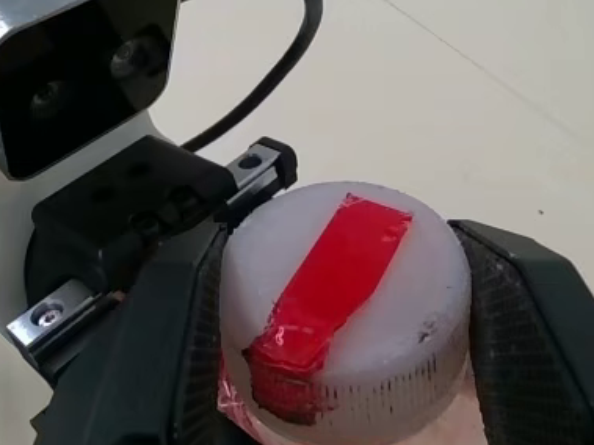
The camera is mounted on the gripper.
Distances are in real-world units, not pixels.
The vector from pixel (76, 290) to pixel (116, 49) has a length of 2.1 inches.
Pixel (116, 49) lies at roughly 4.7 inches from the camera.
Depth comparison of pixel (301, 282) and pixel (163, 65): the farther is pixel (163, 65).
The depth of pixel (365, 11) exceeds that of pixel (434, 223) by 18.1 inches.
